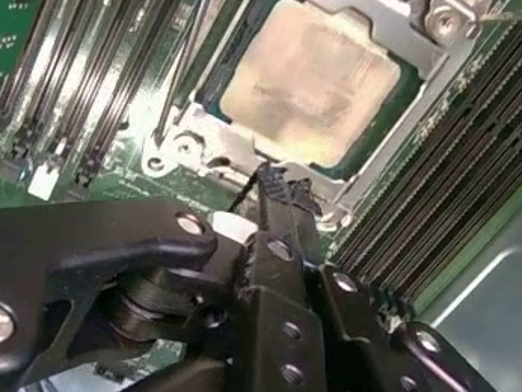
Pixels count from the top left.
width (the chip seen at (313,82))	0.043 m.
